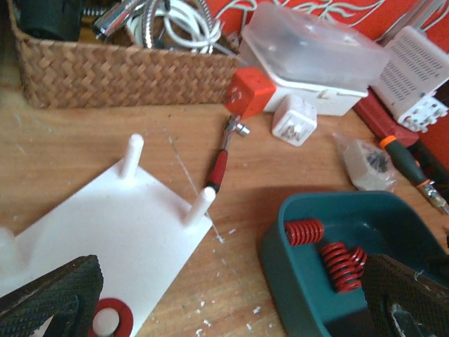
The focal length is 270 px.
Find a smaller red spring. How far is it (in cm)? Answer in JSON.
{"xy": [307, 231], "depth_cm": 31.9}
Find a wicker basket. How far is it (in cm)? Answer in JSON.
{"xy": [63, 74], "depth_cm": 28.1}
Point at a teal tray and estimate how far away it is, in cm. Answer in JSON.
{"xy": [376, 221], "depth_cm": 40.4}
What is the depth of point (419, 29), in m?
0.681
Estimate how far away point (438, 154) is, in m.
0.660
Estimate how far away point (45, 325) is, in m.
0.189
